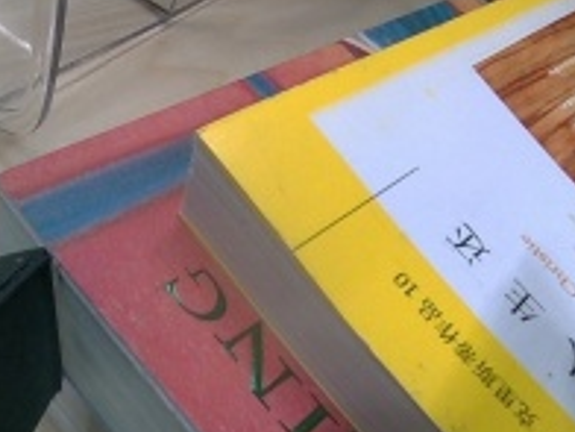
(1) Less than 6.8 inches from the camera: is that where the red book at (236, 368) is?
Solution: yep
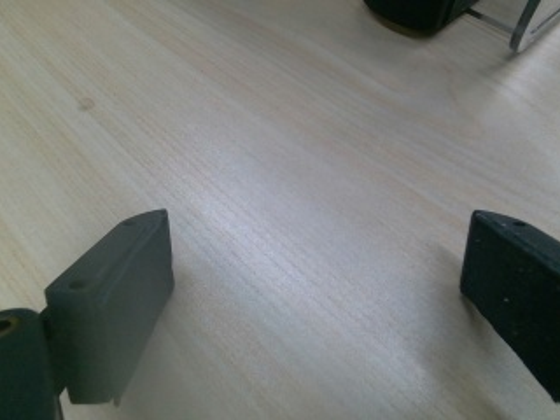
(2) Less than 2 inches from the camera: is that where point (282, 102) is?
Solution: nope
